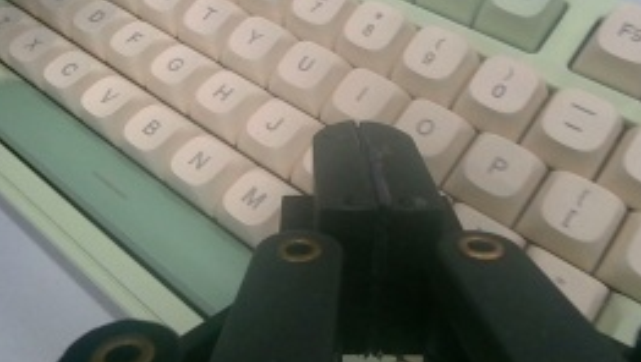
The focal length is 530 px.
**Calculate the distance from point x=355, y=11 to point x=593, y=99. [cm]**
That's roughly 6.4cm.

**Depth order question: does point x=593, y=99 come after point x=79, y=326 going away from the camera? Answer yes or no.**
No

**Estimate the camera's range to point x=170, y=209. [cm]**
Approximately 13.1cm.

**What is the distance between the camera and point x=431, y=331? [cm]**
Estimated at 7.8cm.

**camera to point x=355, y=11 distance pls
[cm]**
Roughly 14.4cm from the viewpoint.

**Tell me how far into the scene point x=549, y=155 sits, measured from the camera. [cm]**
12.2cm, roughly.

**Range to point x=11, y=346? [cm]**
About 14.9cm.

